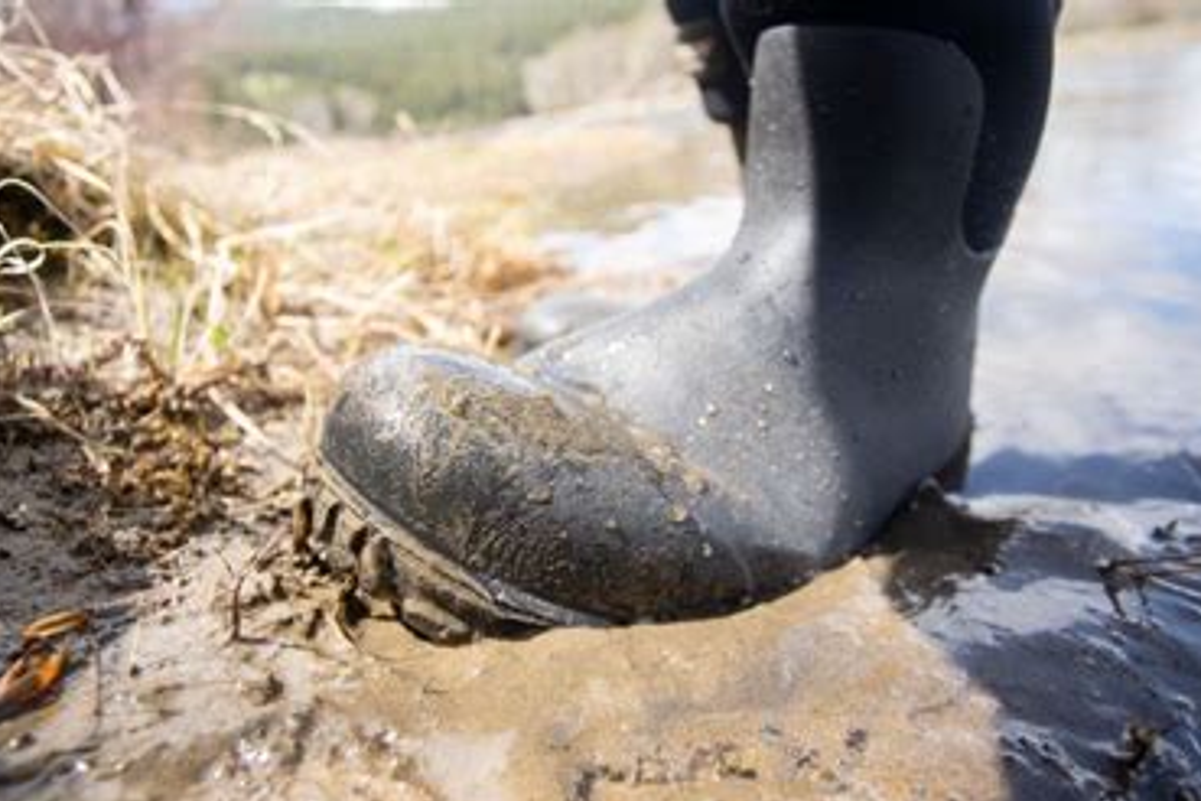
how far is the spot at (769,219) from the black rubber boot near (698,379) in real life
I need it in centimetres. Tell me briefly. Answer: roughly 11.2 cm
Is the black rubber boot near (698,379) in front of the brown leaf, as seen from the camera? Answer: no
how far between the spot at (349,512) and the brown leaf near (17,688)
I need it in centimetres. Answer in a sentence. Answer: They're about 13.4 cm apart.
Distance between the spot at (922,141) and the spot at (633,542) please
I need it in centimetres. Tell me briefly. Answer: Estimated: 25.4 cm.
Give me the range from the camera to the spot at (769,219). I need it in centimetres. Tell me briefly. Answer: 61.3 cm or so.
Is the spot at (922,141) more in the foreground than the spot at (633,542)? Answer: no
Please report the distance between the lens and the spot at (349,512). I need it in centimetres. Tell me briefly. Answer: 47.8 cm, roughly.
